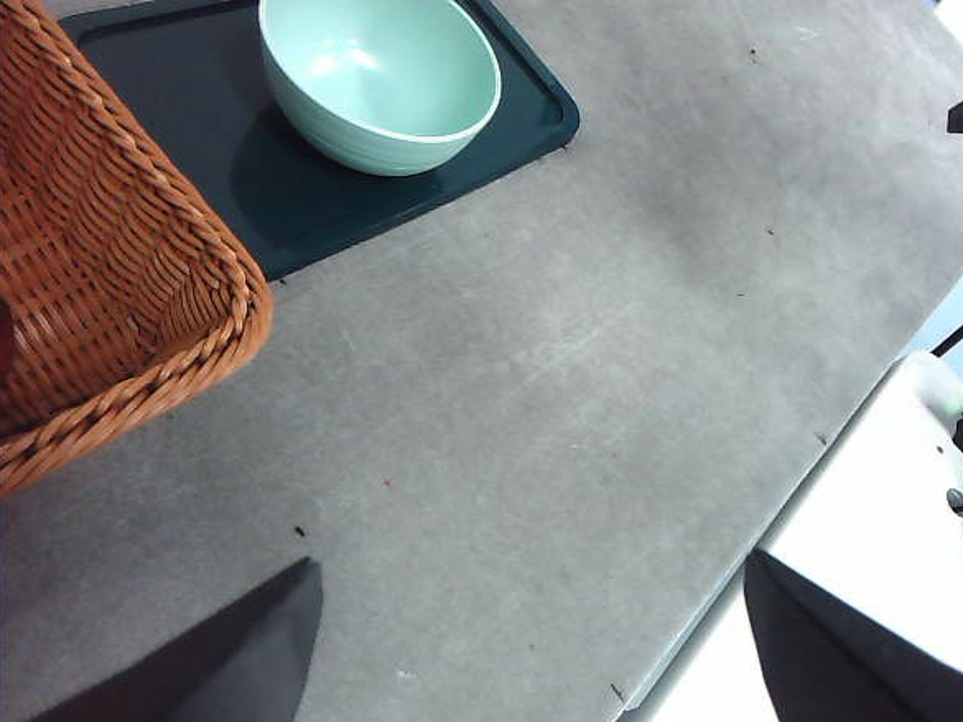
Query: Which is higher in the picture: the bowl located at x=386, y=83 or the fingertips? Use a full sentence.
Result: In the picture, the bowl located at x=386, y=83 appears higher than the fingertips.
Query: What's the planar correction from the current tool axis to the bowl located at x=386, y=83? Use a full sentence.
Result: Relative to where the gripper currently aims, the bowl lies 9 centimetres left and 9 centimetres up.
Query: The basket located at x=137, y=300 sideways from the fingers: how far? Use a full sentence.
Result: The left-right offset of the basket with respect to the end effector is 16 centimetres left.
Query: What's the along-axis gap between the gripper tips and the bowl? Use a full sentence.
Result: Only counting the approach direction, the bowl is forward of the fingertip plane by 36 centimetres.
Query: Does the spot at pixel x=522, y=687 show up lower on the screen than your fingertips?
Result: Yes.
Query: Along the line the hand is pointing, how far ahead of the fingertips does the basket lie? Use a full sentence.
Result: The axial distance from the jaws to the basket is 20 centimetres.
